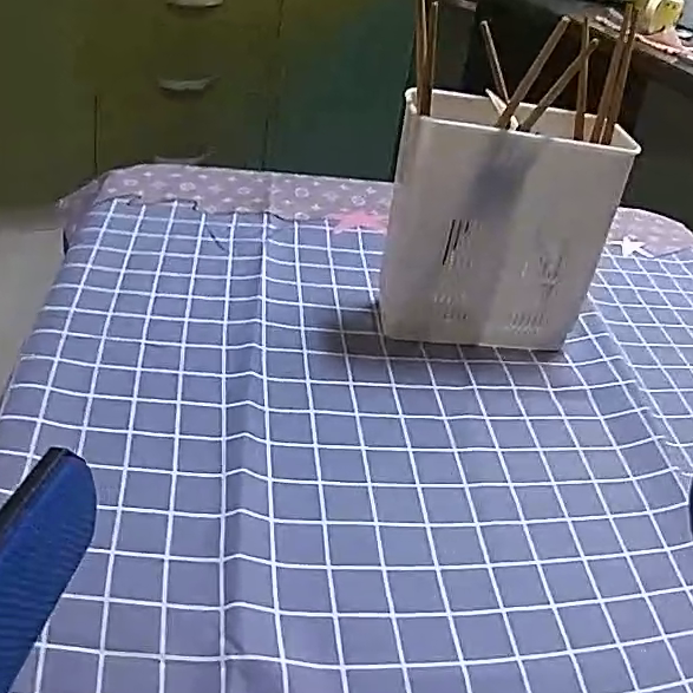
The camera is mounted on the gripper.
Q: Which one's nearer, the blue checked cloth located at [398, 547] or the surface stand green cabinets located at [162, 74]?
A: The closer one is the blue checked cloth.
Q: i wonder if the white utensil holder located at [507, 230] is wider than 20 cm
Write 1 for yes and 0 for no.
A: 0
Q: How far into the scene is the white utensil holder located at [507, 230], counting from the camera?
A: It's roughly 44.6 cm from the lens.
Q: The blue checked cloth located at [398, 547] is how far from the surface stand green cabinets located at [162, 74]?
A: Around 164.4 cm.
